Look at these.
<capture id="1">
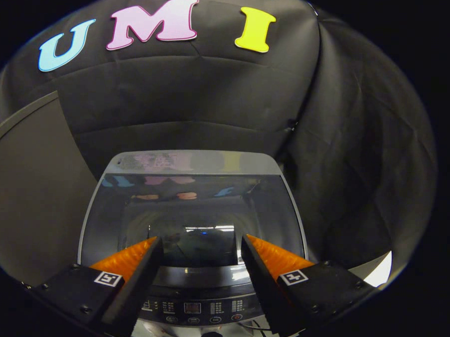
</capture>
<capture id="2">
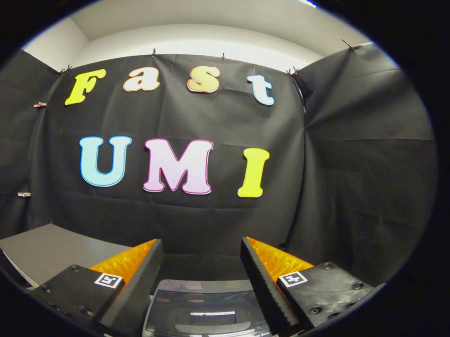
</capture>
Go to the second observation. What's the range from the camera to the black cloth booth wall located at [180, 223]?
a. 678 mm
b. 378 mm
a. 678 mm
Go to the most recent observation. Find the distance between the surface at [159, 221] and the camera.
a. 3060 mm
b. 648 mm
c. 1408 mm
b. 648 mm
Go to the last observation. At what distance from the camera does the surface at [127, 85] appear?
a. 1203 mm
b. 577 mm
b. 577 mm
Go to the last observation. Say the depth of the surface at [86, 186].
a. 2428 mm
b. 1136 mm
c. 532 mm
c. 532 mm
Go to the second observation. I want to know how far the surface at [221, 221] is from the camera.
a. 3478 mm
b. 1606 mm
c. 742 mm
c. 742 mm
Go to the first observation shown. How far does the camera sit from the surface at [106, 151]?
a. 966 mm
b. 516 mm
b. 516 mm
